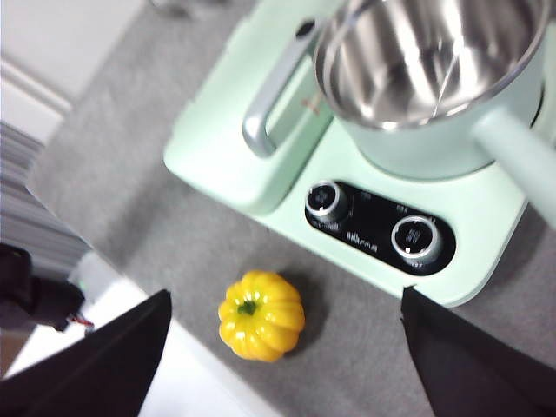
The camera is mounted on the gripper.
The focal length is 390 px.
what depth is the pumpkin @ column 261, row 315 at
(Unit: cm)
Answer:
Roughly 35.0cm from the viewpoint.
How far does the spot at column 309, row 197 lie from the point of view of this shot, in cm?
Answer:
Estimated at 34.4cm.
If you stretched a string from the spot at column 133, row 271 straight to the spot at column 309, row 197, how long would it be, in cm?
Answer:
Best guess: 30.6cm.
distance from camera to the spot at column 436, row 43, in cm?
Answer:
The camera is 31.4cm from the spot at column 436, row 43.
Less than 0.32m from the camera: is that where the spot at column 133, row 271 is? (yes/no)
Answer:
no
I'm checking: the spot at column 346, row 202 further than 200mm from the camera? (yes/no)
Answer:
yes
